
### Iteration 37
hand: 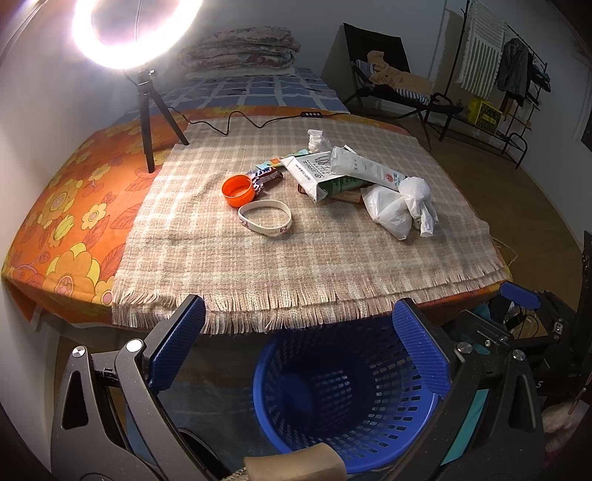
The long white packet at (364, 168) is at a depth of 318 millimeters.
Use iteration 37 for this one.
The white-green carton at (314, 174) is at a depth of 307 millimeters.

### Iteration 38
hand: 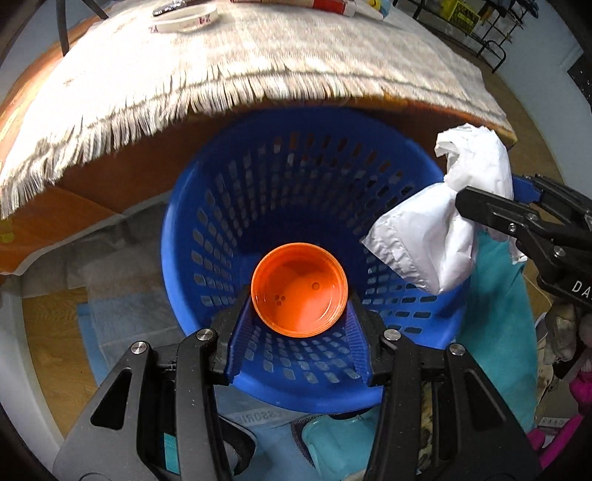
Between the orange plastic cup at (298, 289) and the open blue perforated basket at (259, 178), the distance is 169 millimeters.

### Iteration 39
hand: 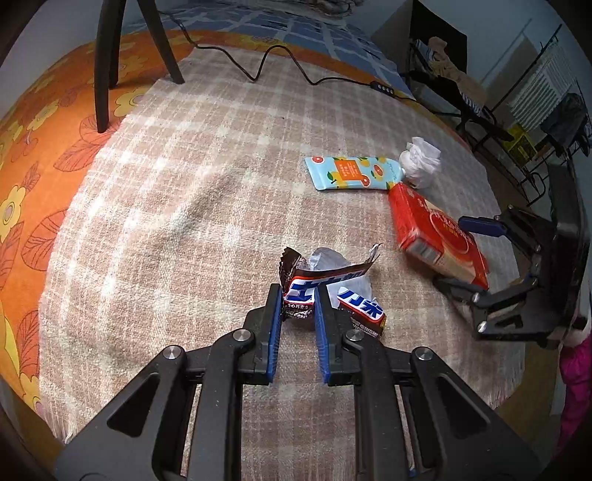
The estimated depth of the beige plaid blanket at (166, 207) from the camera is 136 millimeters.
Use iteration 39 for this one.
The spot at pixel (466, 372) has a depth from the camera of 155 millimeters.
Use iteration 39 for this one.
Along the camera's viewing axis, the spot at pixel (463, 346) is 166 millimeters out.
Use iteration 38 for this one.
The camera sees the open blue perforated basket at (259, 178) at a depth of 248 millimeters.
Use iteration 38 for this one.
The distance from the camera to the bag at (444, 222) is 107 millimeters.
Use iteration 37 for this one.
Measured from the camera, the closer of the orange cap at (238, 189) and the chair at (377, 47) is the orange cap.
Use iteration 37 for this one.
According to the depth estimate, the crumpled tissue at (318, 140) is 382 millimeters from the camera.
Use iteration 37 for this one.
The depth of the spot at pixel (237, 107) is 609 millimeters.
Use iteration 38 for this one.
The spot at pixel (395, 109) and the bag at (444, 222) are 98 millimeters apart.
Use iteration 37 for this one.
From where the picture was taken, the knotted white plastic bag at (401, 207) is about 305 millimeters away.
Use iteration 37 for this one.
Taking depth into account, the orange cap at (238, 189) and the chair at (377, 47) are 1764 millimeters apart.
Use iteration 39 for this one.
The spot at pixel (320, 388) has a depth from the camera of 119 millimeters.
